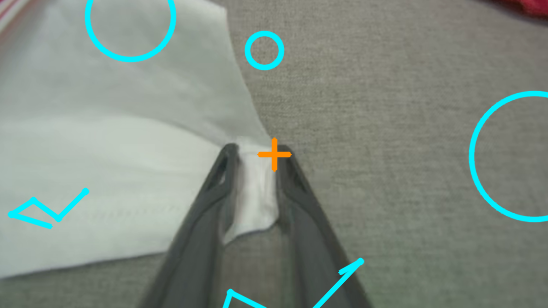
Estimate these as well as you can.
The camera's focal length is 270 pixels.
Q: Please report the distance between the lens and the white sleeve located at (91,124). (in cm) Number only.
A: 8.5
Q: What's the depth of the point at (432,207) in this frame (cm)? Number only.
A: 9.2
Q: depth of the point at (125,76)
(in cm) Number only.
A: 8.3
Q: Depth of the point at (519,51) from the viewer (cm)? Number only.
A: 13.1
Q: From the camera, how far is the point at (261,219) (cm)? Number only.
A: 8.3
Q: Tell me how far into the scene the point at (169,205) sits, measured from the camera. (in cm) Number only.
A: 7.9
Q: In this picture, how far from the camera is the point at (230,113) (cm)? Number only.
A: 8.8
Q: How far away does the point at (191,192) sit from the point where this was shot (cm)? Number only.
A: 8.2
